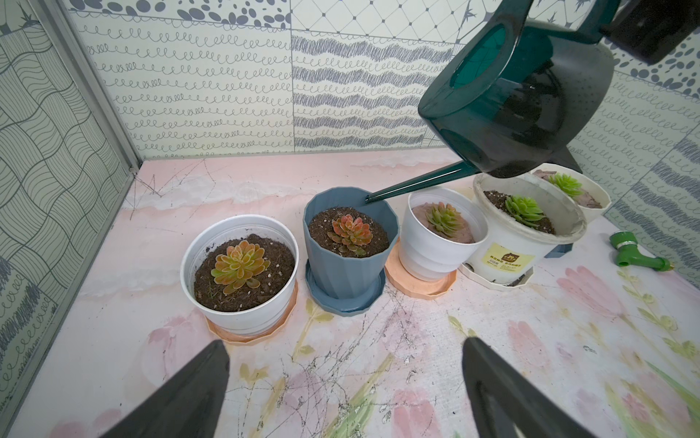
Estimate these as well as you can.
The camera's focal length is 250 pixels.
<question>whats the distance gripper tips -> the dark teal watering can near [522, 99]
[mm] Number only.</question>
<answer>282</answer>
<question>I need the distance from the fingertips to the white pot near [436, 243]. [mm] Number only.</question>
<answer>286</answer>
